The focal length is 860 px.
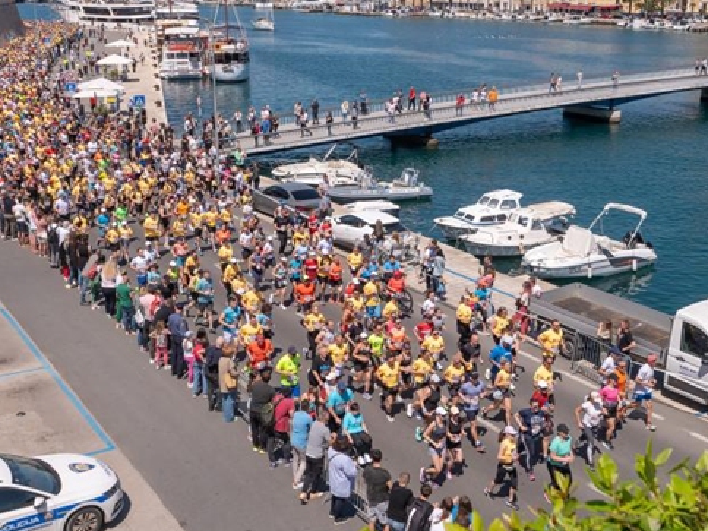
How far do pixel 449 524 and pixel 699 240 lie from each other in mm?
36912

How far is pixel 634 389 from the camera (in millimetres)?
17555

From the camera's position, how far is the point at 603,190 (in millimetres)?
48209

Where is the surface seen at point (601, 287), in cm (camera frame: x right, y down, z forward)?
(916, 81, 3177)

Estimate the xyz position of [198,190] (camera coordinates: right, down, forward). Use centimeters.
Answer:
(-581, -278, 3229)

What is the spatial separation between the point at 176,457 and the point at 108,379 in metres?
3.80

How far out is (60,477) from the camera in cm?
1283

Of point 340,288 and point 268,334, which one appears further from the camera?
point 340,288

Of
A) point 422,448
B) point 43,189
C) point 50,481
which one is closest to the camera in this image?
point 50,481

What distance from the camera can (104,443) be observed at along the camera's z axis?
50.8 feet

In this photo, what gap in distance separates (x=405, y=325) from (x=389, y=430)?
6.09 m

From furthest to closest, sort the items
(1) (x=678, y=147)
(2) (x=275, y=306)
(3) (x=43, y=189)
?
(1) (x=678, y=147)
(3) (x=43, y=189)
(2) (x=275, y=306)

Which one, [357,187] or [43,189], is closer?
[43,189]

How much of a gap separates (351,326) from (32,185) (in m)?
16.1

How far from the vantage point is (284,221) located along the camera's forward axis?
27.2 meters

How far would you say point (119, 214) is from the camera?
2755 cm

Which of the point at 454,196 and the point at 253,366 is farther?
the point at 454,196

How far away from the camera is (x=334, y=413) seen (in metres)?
15.0

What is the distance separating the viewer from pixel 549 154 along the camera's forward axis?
57714 millimetres

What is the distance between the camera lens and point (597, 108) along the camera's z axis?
220ft

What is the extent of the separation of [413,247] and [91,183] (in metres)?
11.8

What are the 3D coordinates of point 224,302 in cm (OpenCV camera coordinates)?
(-352, 99, 2352)

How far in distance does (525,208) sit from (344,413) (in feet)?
74.8
